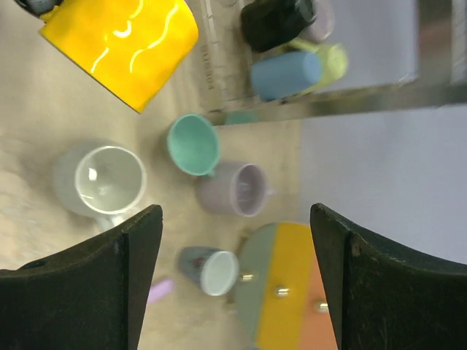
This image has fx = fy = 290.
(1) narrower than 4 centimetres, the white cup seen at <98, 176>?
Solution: no
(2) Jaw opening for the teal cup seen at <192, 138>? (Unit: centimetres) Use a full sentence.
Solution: A grasp on the teal cup seen at <192, 138> requires a jaw opening of about 8.1 centimetres.
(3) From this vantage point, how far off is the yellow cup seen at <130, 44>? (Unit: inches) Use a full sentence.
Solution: The yellow cup seen at <130, 44> is at a depth of 7.5 inches.
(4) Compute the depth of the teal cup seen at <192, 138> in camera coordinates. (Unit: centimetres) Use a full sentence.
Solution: Relative to the camera, the teal cup seen at <192, 138> sits at a depth of 46.6 centimetres.
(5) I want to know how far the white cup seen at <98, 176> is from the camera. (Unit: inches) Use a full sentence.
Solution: Relative to the camera, the white cup seen at <98, 176> sits at a depth of 15.3 inches.
